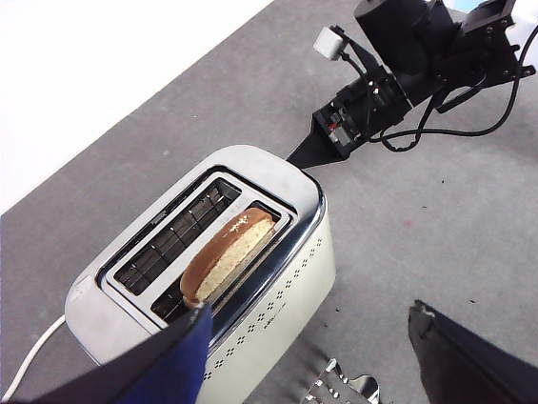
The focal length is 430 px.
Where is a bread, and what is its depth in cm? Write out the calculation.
Position in the image: (225, 252)
Opposite edges: (183, 294), (265, 212)
Size in the image = sqrt((265 - 183)^2 + (294 - 212)^2) = 116 px
Actual size: about 9.4 cm
Distance from the camera = focal length * actual size / size in the image = 430 * 9.4 / 116 = 34.8 cm
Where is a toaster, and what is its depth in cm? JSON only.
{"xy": [126, 295], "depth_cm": 38.5}
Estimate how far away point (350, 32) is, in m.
0.844
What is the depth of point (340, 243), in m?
0.596
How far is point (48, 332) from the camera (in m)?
0.569
